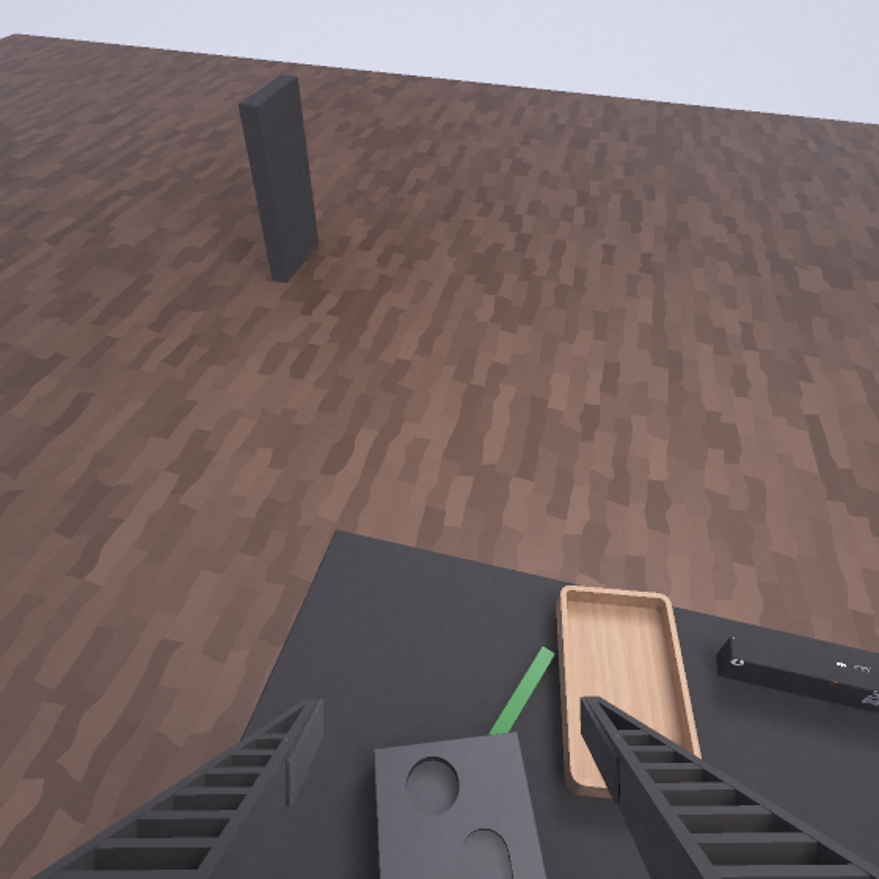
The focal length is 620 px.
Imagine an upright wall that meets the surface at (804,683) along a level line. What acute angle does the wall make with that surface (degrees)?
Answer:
1
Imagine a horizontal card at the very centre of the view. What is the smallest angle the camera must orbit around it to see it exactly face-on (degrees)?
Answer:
44
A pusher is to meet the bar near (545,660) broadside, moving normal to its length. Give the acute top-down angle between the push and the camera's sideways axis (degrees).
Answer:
34
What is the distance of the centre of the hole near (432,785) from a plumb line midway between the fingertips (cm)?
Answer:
6.1
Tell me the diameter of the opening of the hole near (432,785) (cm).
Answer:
3.7
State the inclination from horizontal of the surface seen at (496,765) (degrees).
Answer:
0
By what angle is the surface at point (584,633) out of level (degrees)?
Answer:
0
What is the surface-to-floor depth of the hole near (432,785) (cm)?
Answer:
1.0
